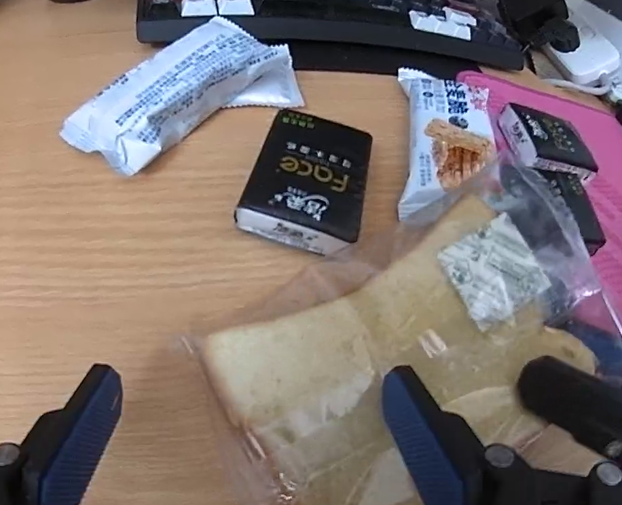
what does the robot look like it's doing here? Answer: it seems to be reaching in to pick up or move one of the packaged items on the desk.
How much further from the lens than the surface at (491, 337) is the surface at (494, 19)? In centimetres, please. Answer: 18.9
Depth reading at the wooden desk at (17, 258)? In centimetres, please. Answer: 13.8
Report the depth value at the bagged sliced bread at (322, 394). In centimetres, please. Answer: 10.9
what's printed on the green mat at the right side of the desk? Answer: the mat is pink, not green
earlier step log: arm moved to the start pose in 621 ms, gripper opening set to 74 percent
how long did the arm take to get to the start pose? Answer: 621 ms
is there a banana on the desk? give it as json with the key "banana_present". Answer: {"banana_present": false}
